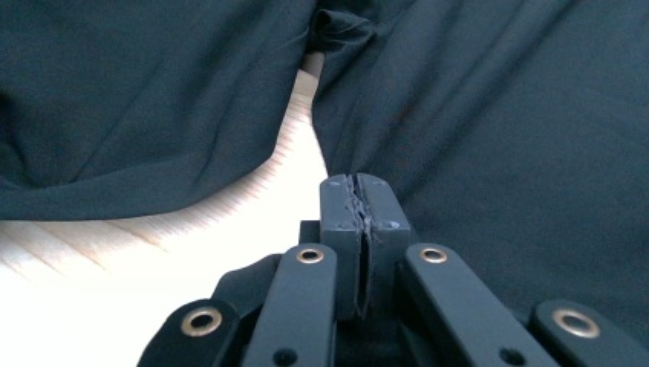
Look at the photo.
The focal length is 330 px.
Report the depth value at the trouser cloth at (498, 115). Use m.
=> 0.130
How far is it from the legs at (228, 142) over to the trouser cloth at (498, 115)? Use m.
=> 0.106
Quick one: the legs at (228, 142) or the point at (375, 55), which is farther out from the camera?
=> point at (375, 55)
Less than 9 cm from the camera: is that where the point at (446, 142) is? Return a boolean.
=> False
